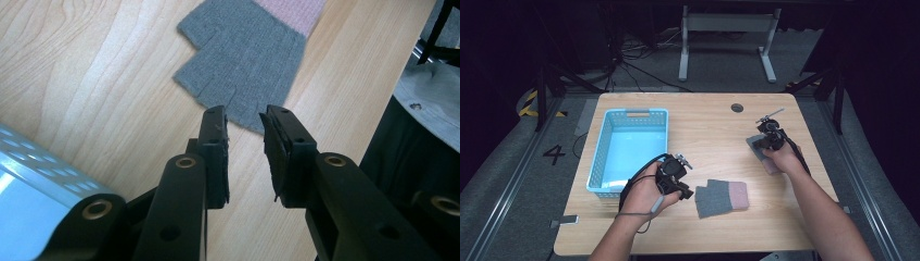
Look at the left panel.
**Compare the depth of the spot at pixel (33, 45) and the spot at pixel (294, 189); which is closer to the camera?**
the spot at pixel (294, 189)

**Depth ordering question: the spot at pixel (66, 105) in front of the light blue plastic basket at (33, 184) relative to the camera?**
no

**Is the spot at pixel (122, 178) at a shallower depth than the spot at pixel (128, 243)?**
no

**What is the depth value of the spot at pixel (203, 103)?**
19.1 cm

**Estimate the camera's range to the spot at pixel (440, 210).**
6.0 cm

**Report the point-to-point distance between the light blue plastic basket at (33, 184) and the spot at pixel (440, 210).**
13.3 cm

